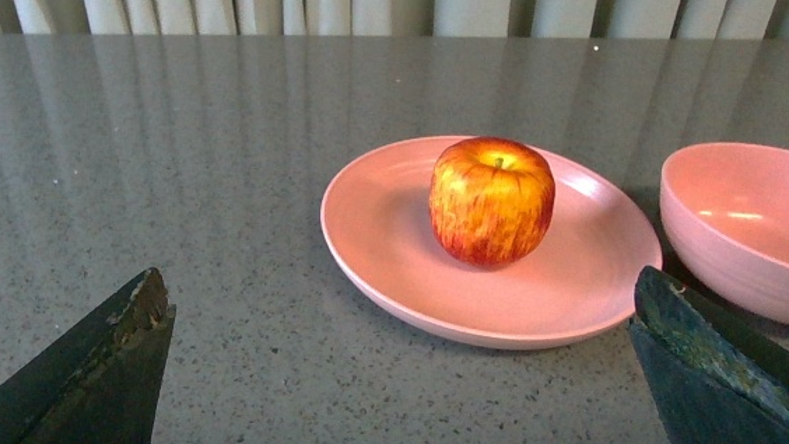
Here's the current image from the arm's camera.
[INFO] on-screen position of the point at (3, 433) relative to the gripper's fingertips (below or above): Below.
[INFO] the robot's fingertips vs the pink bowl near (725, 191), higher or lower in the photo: Lower.
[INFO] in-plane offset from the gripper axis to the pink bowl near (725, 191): Right by 24.2 cm, then down by 12.9 cm.
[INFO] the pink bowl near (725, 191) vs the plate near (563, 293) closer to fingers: The plate.
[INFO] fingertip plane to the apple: 16.4 cm.
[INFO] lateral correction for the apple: Right by 7.0 cm.
